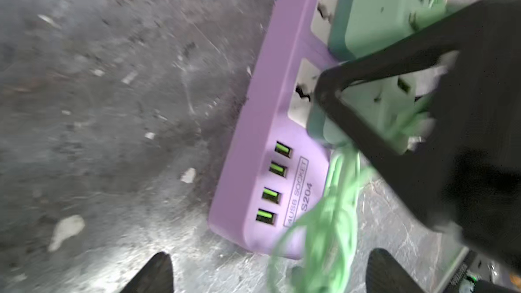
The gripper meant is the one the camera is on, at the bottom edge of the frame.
In the left-right direction, the purple strip located at <246, 172> is displaced from the claw by 1.1 centimeters to the left.
For the fingertips to be even with the purple strip located at <246, 172>, the arm must advance 5.6 centimeters.
